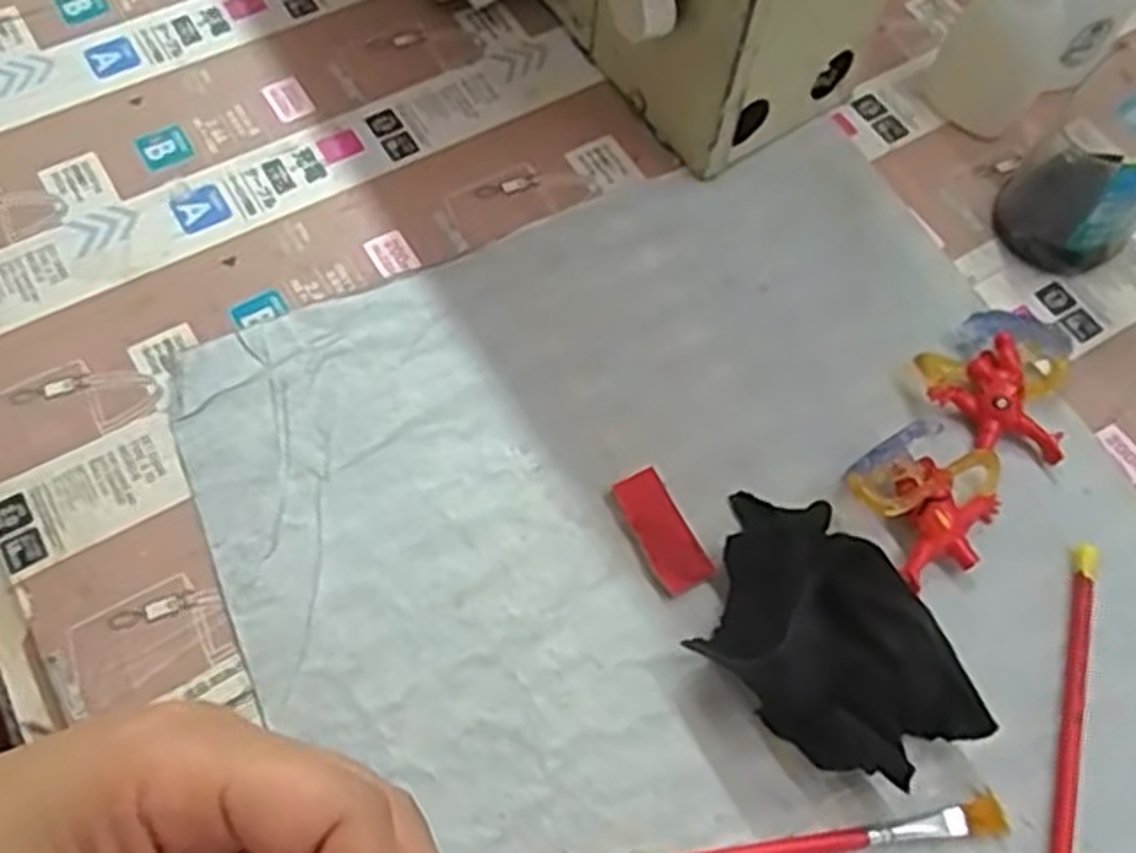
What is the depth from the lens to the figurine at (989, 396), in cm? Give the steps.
Opposite edges: (914, 366), (1066, 366)
True size across the view ~ 5.6 cm
Apparent size = 1066 - 914 = 152 px
Focal length ~ 1020 px
Depth = focal length * true size / apparent size = 1020 * 5.6 / 152 = 37.6 cm
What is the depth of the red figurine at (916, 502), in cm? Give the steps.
Opposite edges: (898, 431), (978, 562)
True size across the view ~ 5.3 cm
Apparent size = sqrt((978 - 898)**2 + (562 - 431)**2) = 153 px
Depth = focal length * true size / apparent size = 1020 * 5.3 / 153 = 35.3 cm
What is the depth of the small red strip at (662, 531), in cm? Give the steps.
Opposite edges: (625, 477), (692, 588)
True size across the view ~ 4.5 cm
Apparent size = sqrt((692 - 625)**2 + (588 - 477)**2) = 130 px
Depth = focal length * true size / apparent size = 1020 * 4.5 / 130 = 35.3 cm
